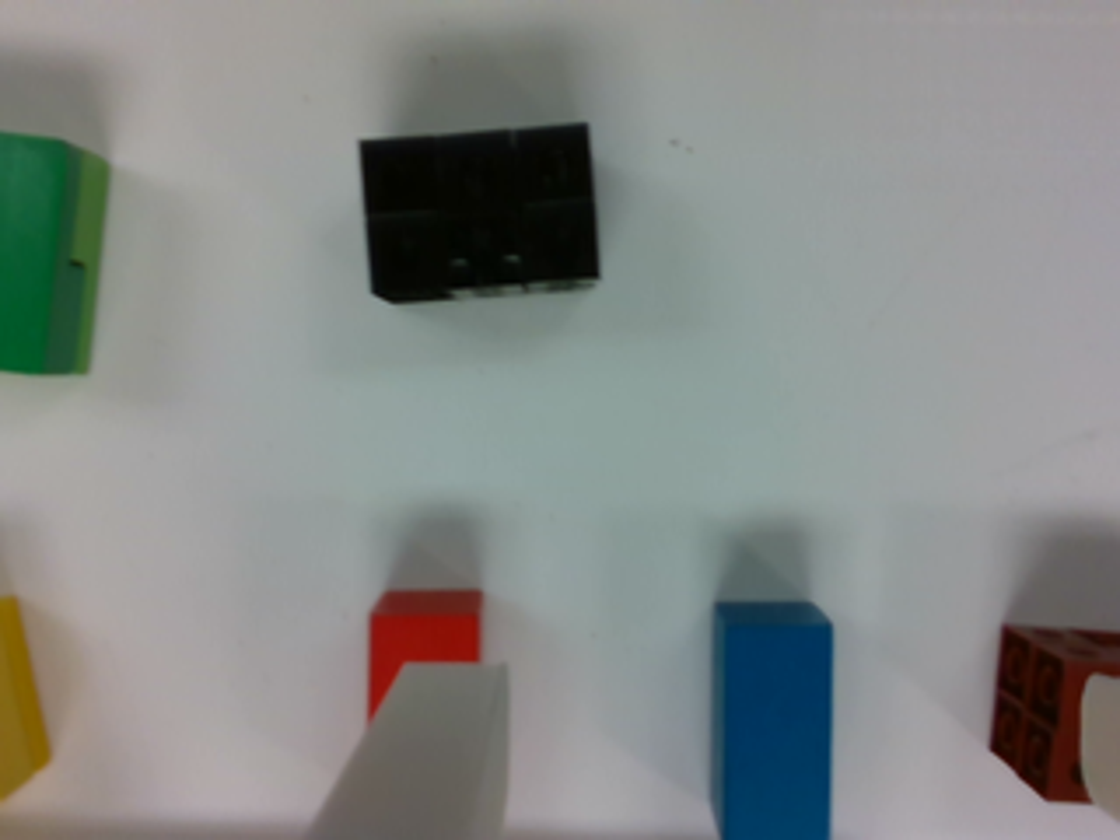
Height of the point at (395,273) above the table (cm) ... 3.5
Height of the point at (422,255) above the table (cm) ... 3.5
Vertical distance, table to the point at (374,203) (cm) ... 3.5
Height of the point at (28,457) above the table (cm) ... 0.0
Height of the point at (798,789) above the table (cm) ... 3.1
